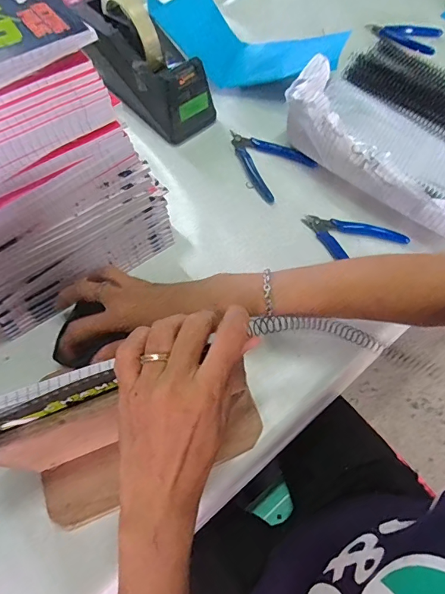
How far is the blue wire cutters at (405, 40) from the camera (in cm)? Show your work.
Edge pixels: (367, 25), (435, 53)
True size ≈ 11.7 cm
Apparent size = √((435 − 367)² + (53 − 25)²) = 74 px
Focal length ≈ 410 px
Distance from the camera = focal length × true size ÷ apparent size = 410 × 11.7 ÷ 74 = 64.8 cm
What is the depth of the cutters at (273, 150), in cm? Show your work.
Edge pixels: (231, 132), (317, 165)
True size ≈ 12.2 cm
Apparent size = √((317 − 231)² + (165 − 132)²) = 92 px
Distance from the camera = focal length × true size ÷ apparent size = 410 × 12.2 ÷ 92 = 54.4 cm
